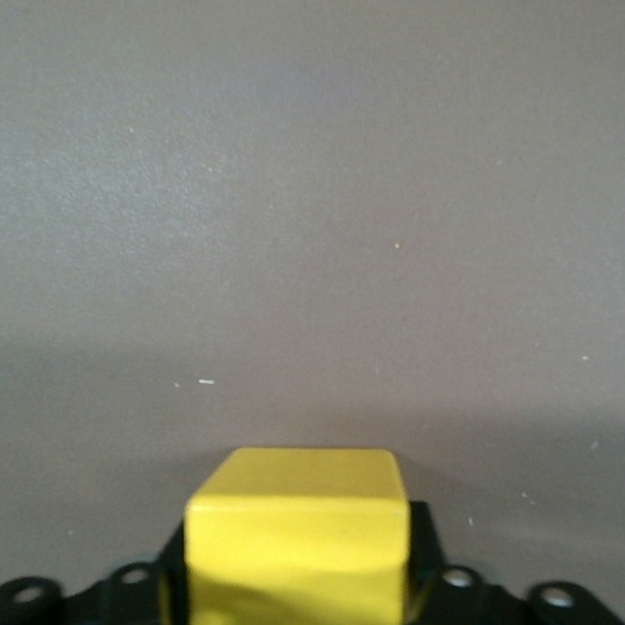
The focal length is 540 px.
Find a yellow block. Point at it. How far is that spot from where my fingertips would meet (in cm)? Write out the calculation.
Where the fingertips would meet: at (316, 530), depth ≈ 16.4 cm
Yellow block: at (297, 533), depth ≈ 11.9 cm
Ahead = object depth − fingertip depth = 11.9 − 16.4 = -4.5 cm
Right of the fingertips ≈ -0.1 cm
Down from the fingertips ≈ -1.6 cm
Total distance = √(ahead² + right² + down²) = √((-4.5)² + (-0.1)² + (-1.6)²) = 4.8 cm
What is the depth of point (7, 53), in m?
0.168
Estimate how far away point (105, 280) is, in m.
0.169
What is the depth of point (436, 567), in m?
0.120
